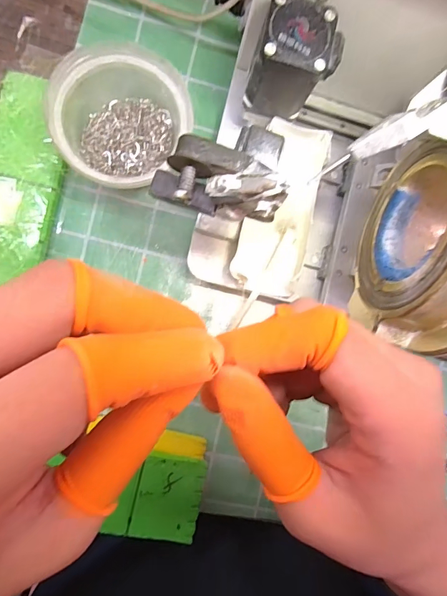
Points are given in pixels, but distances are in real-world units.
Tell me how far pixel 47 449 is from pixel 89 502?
1.59 inches

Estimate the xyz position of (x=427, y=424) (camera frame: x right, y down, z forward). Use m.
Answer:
(0.069, 0.043, 0.126)

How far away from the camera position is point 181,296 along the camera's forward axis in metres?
0.320

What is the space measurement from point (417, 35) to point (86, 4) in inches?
10.46

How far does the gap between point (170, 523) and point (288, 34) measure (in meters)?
0.346

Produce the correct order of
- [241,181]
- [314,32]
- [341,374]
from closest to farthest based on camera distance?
[341,374], [241,181], [314,32]

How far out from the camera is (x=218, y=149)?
0.630 ft

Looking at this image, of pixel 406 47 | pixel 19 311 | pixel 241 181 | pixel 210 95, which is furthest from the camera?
pixel 210 95

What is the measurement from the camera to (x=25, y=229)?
0.292 meters

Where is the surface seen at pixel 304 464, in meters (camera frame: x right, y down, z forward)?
(0.030, 0.061, 0.137)

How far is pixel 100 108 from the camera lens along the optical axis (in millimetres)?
309

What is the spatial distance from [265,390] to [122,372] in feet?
0.193

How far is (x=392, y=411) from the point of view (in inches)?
4.78

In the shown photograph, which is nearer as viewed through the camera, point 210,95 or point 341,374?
point 341,374

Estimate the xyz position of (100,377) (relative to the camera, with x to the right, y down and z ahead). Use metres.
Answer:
(-0.030, 0.020, 0.092)

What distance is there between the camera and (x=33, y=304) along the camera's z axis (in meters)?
0.099

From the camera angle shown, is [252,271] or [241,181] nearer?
[241,181]

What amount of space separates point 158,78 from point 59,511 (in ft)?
0.930

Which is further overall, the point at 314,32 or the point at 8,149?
the point at 8,149

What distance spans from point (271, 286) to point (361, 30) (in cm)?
18.5

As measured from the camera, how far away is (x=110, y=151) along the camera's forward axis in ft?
0.972

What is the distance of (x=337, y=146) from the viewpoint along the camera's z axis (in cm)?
32.6

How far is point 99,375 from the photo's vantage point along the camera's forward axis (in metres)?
0.091
